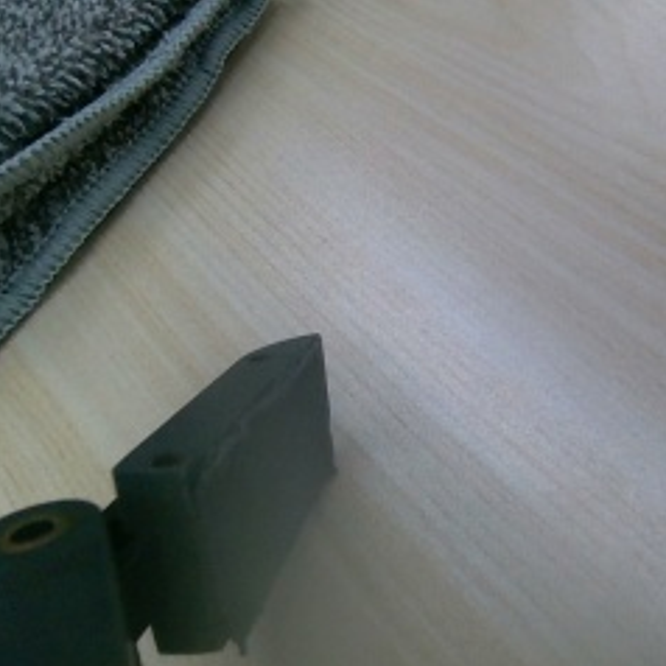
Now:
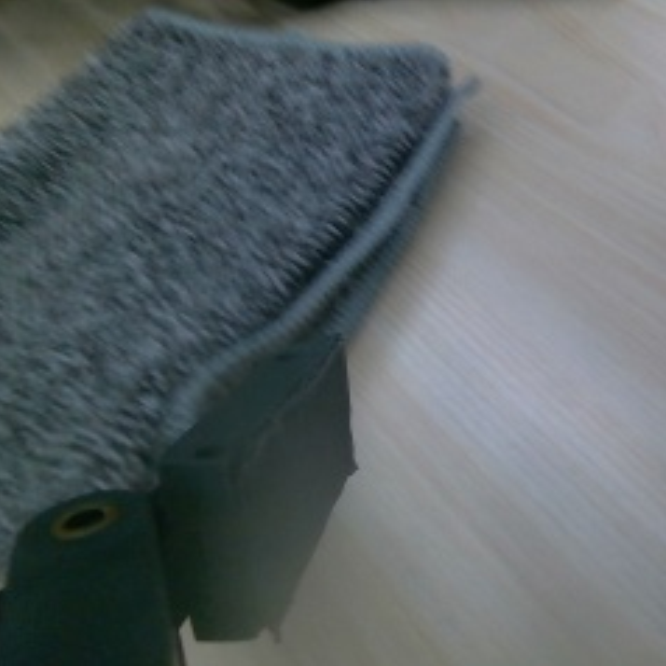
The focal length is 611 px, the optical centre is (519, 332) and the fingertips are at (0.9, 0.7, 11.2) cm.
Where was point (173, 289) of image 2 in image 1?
out of view
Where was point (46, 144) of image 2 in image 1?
out of view
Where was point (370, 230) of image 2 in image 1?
[132, 84]
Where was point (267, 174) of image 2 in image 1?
[5, 23]
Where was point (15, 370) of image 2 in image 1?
out of view
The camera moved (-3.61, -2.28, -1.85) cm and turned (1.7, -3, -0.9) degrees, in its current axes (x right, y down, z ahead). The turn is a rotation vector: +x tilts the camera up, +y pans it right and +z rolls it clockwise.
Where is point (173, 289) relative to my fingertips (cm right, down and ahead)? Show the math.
Match in image 1: out of view, so can't triangulate
Depth ≈ 13.0 cm
Right of the camera = (x - centre x) * depth / focal length = (173 - 519) * 13.0 / 611 = -7.4 cm
Down from the camera = (y - centre y) * depth / focal length = (289 - 332) * 13.0 / 611 = -0.9 cm
From the fingertips = (right, down, depth) - fingertips = (-7.4, -0.9, 13.0) - (0.9, 0.7, 11.2) = (-8.3, -1.6, 1.8) cm
Between the fingers? no
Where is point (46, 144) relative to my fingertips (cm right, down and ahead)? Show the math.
Match in image 1: out of view, so can't triangulate
Depth ≈ 15.9 cm
Right of the camera ≈ -12.5 cm
Down from the camera ≈ -5.0 cm
From the fingertips = (right, down, depth) - fingertips = (-12.5, -5.0, 15.9) - (0.9, 0.7, 11.2) = (-13.4, -5.7, 4.7) cm
Between the fingers? no
